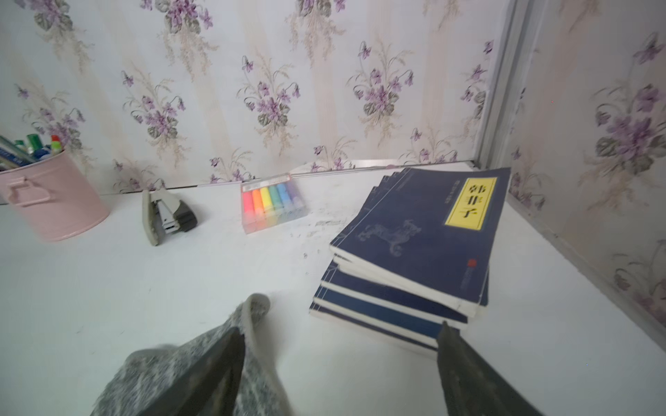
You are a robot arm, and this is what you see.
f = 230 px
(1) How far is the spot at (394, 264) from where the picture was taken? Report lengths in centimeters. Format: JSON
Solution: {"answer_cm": 20.0}
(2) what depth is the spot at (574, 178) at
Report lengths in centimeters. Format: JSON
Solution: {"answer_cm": 32.0}
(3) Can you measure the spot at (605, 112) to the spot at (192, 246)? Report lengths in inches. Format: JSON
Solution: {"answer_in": 21.6}
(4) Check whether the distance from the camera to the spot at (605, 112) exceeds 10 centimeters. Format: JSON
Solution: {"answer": true}
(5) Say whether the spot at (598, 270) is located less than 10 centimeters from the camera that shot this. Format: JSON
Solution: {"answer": false}
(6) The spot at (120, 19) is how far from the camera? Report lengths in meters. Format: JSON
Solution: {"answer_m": 0.394}
